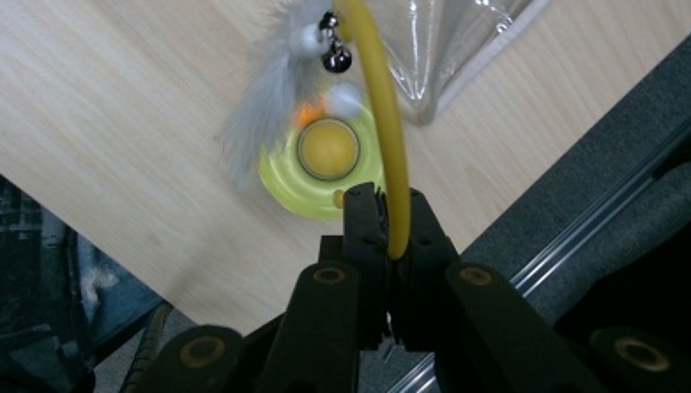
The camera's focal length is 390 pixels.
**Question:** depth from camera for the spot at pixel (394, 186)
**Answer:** 7.3 cm or so.

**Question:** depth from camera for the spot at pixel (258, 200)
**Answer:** 30.4 cm or so.

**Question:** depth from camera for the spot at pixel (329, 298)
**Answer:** 6.6 cm or so.

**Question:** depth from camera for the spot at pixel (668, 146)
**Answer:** 114.7 cm or so.

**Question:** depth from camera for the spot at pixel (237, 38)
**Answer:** 27.4 cm or so.

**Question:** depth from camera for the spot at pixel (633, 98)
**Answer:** 109.1 cm or so.

